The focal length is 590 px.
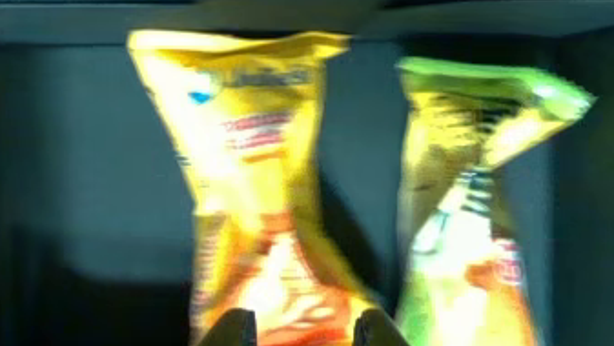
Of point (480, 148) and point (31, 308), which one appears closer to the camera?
point (480, 148)

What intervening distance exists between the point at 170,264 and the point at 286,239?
0.057 meters

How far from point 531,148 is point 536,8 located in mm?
84

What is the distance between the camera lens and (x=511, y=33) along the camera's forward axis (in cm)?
19.0

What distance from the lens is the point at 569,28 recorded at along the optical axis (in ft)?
0.570

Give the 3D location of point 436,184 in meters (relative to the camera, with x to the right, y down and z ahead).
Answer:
(0.038, 0.003, 0.176)

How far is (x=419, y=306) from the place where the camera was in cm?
18.0

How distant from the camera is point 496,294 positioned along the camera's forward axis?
6.80 inches

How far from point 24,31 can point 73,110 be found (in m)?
0.042

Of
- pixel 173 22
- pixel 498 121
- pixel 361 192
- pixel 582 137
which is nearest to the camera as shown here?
pixel 173 22

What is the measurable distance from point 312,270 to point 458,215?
0.146 feet

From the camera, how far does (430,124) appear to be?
0.580 feet

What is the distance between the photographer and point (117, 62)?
0.646 feet

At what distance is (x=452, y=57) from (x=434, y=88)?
0.036 meters

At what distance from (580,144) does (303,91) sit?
0.092 metres

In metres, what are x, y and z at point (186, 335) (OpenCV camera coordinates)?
(-0.042, 0.057, 0.210)

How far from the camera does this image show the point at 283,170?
0.556ft

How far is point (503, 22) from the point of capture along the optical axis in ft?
0.522

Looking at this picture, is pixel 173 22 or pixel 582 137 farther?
pixel 582 137

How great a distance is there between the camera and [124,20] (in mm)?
144

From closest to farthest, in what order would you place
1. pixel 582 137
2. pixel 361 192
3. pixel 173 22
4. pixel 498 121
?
pixel 173 22 → pixel 498 121 → pixel 582 137 → pixel 361 192

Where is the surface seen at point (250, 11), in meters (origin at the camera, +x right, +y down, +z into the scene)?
(-0.013, -0.038, 0.136)

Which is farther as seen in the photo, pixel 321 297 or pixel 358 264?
pixel 358 264
